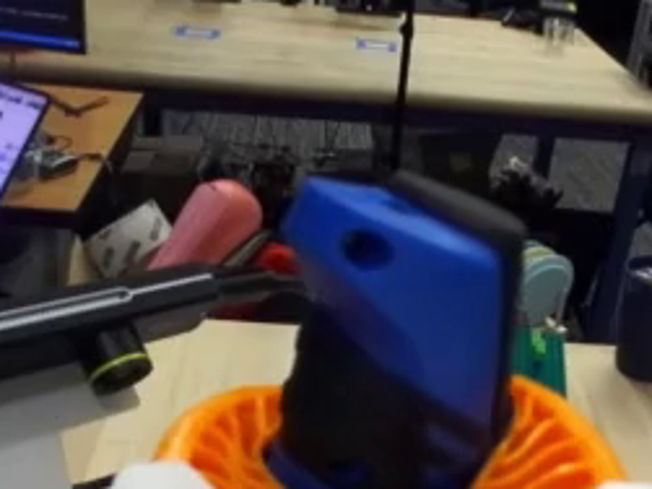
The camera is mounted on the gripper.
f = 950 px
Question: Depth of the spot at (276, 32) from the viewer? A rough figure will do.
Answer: 100 in

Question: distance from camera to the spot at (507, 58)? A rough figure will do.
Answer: 98 in

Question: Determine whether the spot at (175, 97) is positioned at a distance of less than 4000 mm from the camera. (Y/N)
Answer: Y

